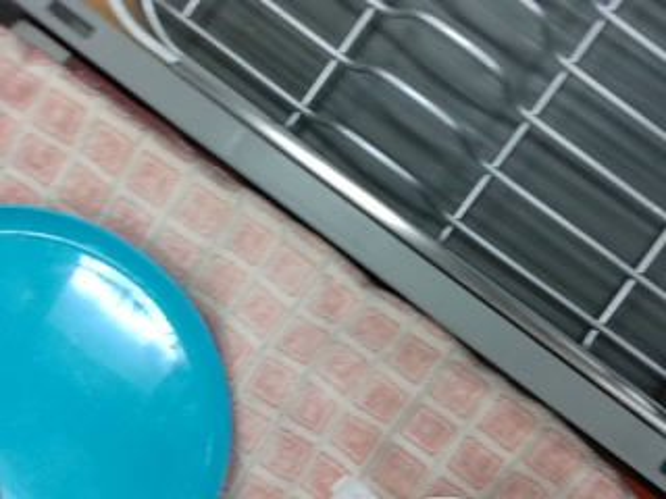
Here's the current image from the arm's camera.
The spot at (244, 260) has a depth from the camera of 266 millimetres.
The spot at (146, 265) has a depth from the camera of 257 millimetres.
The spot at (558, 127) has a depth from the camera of 322 millimetres.
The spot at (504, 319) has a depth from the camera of 239 millimetres.
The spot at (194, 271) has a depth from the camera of 267 millimetres.
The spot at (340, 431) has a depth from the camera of 271 millimetres.
